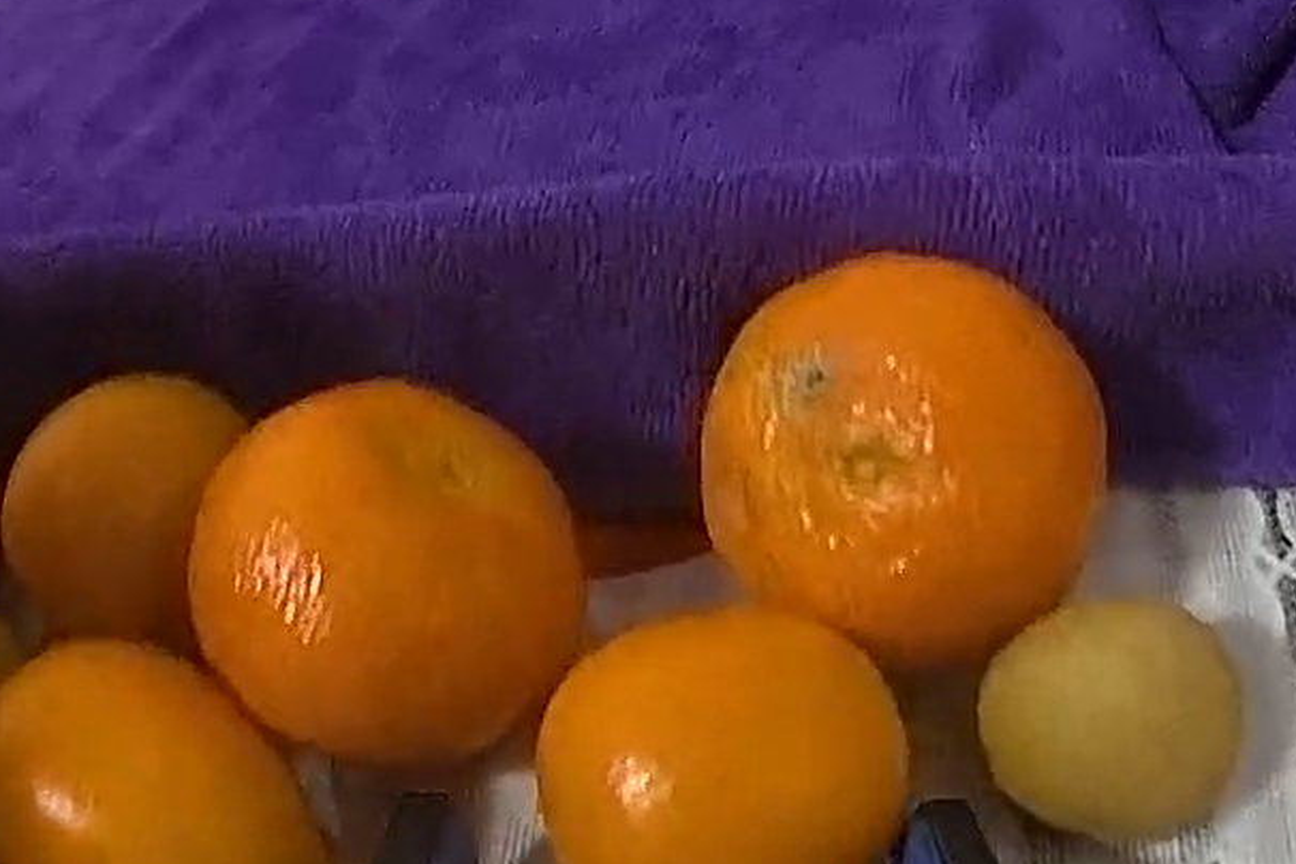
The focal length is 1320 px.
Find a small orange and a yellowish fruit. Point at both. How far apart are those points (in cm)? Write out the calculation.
Small orange: pixel (719, 768), depth ≈ 10.4 cm
Yellowish fruit: pixel (1111, 715), depth ≈ 11.4 cm
Offset in the image plane ≈ 3.6 cm
Depth offset = 11.4 − 10.4 = 1.0 cm
Total distance = √(offset in the image plane² + depth offset²) = √(3.6² + 1.0²) = 3.7 cm
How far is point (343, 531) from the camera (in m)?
0.122
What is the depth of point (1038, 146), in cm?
18.1
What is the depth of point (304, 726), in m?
0.125
